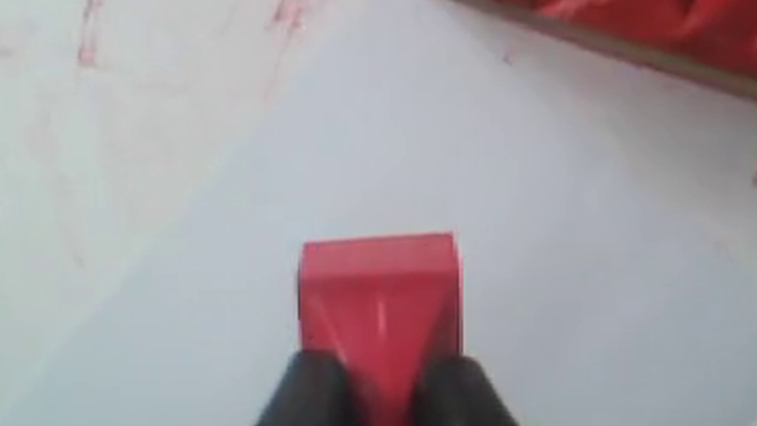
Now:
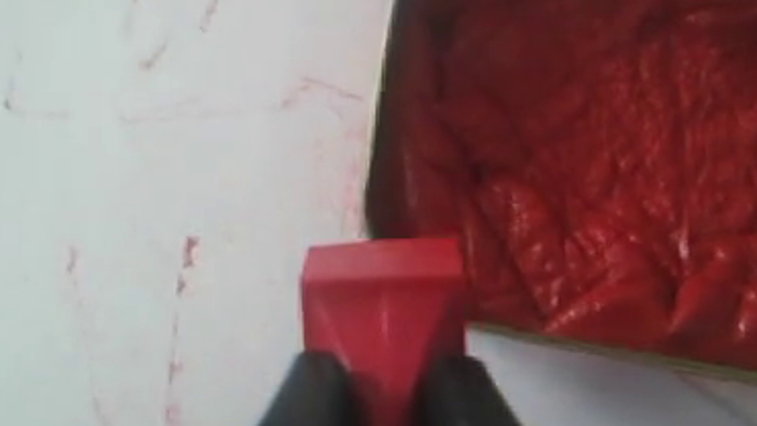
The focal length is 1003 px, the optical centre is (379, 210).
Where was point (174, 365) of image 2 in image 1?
[93, 0]
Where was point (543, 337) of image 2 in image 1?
[531, 21]
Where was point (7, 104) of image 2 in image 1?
out of view
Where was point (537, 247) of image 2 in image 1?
out of view
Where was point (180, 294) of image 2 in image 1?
out of view
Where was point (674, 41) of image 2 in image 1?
out of view
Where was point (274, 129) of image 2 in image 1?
out of view
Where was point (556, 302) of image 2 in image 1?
out of view
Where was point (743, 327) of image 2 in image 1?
out of view
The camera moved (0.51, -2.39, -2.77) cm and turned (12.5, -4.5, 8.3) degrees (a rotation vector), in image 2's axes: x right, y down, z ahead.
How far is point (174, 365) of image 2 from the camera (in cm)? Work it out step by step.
Same point in image 1: (93, 0)
Lens distortion: small
Corrected for the turn = (93, 0) rotated by (-12.5, 4.5, -8.3) degrees = (170, 259)
Shift in y = 259 - 365 = -106 px
Pixels from centre = 259 - 210 = 49 px
Depth = (focal length * move down - pixels from centre * move ahead) / shift = (1003 * (-2.39) - 49 * (-2.77)) / (-106) = (-2397.17 - (-135.73)) / (-106) = -2261.44 / (-106) = 21.3 cm
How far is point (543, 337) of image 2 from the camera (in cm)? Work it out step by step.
Same point in image 1: (531, 21)
Lens distortion: small
Corrected for the turn = (531, 21) rotated by (-12.5, 4.5, -8.3) degrees = (596, 215)
Shift in y = 215 - 337 = -122 px
Pixels from centre = 215 - 210 = 5 px
Depth = (focal length * move down - pixels from centre * move ahead) / shift = (1003 * (-2.39) - 5 * (-2.77)) / (-122) = (-2397.17 - (-13.85)) / (-122) = -2383.32 / (-122) = 19.5 cm
